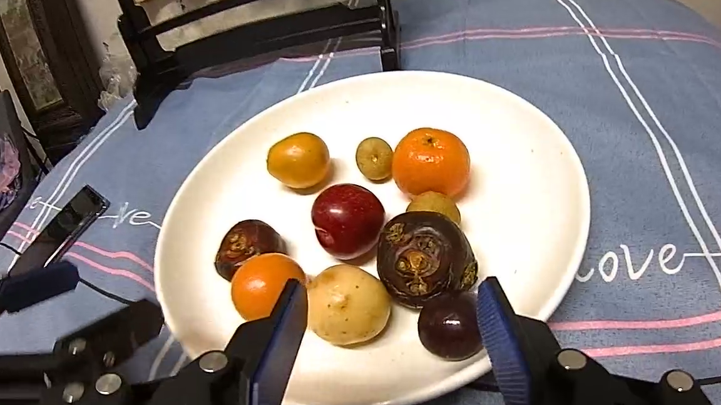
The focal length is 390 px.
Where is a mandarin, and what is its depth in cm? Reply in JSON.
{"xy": [432, 162], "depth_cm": 20.8}
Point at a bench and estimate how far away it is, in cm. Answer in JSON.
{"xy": [713, 107], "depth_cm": 23.6}
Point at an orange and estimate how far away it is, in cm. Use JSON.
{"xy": [266, 284], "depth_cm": 16.6}
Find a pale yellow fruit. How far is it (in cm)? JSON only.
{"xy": [348, 305], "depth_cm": 15.2}
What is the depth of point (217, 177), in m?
0.262
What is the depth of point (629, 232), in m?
0.185
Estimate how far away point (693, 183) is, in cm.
19.3
